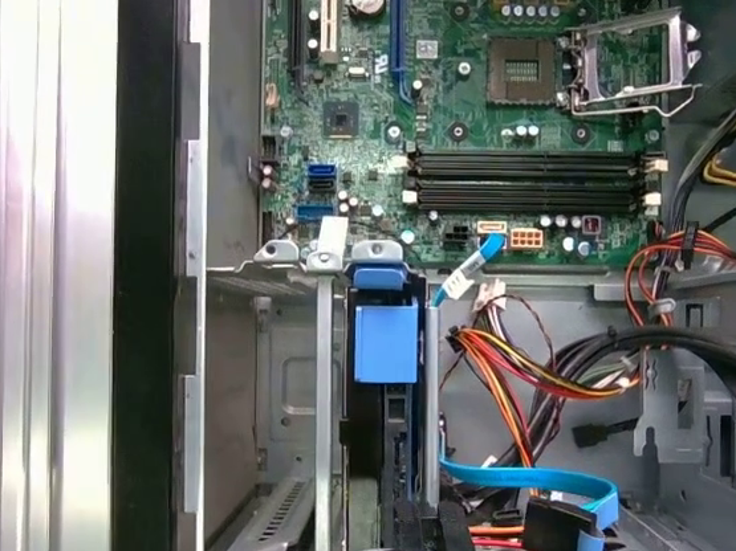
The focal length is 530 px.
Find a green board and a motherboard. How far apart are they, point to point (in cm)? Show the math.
Green board: pixel (446, 40), depth: about 31.9 cm
Motherboard: pixel (419, 122), depth: about 31.9 cm
Difference in the image plane: about 5.4 cm
Depth difference = 31.9 - 31.9 = 0.0 cm
Total distance = sqrt(difference in the image plane^2 + depth difference^2) = sqrt(5.4^2 + 0.0^2) = 5.4 cm
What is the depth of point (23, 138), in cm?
33.8
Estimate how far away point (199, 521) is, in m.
0.17
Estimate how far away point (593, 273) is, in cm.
32.6
